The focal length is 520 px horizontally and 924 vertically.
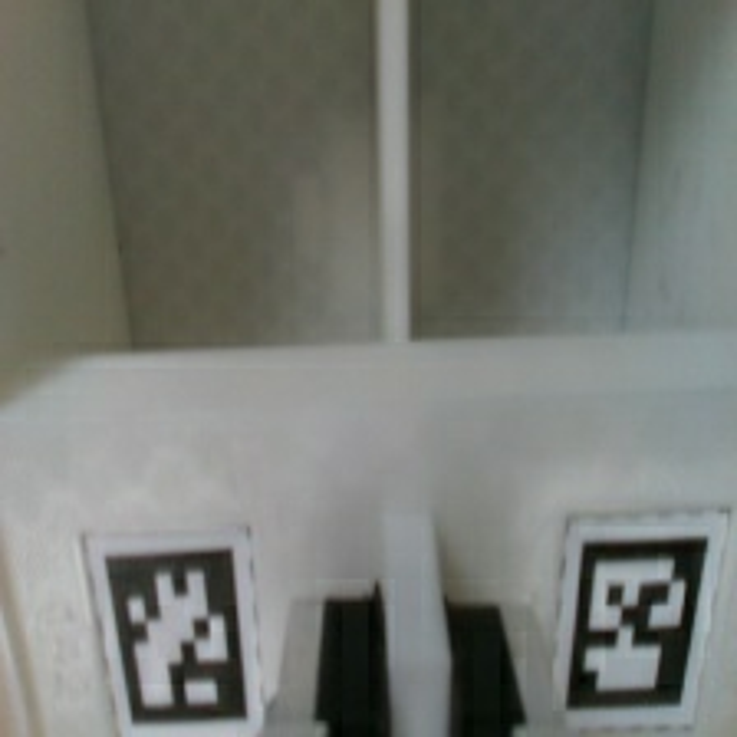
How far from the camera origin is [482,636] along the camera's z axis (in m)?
0.071

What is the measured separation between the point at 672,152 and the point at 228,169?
0.096 metres

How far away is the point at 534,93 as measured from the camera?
11.8 centimetres

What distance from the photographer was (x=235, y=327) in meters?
0.124

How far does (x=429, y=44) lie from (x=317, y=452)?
6.9cm

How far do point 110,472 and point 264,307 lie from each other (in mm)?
61

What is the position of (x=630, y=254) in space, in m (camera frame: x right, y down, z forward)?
(0.057, -0.013, 0.116)

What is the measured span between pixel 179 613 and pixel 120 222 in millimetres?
59

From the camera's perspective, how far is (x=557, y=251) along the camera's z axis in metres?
0.124

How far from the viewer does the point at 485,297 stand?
0.121 m

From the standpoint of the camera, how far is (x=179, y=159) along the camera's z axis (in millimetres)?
120

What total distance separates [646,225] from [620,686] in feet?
0.184

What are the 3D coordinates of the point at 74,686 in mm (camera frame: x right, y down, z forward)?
(-44, 27, 77)

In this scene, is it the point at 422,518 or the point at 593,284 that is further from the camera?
the point at 593,284

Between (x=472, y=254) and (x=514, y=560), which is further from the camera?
(x=472, y=254)

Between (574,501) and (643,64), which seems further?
(643,64)

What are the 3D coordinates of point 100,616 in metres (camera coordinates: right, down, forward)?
(-0.039, 0.020, 0.074)

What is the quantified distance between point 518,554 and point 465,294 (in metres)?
0.054

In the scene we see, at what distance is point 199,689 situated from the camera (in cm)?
7.7

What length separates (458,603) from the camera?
0.245ft

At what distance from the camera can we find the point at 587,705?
86mm
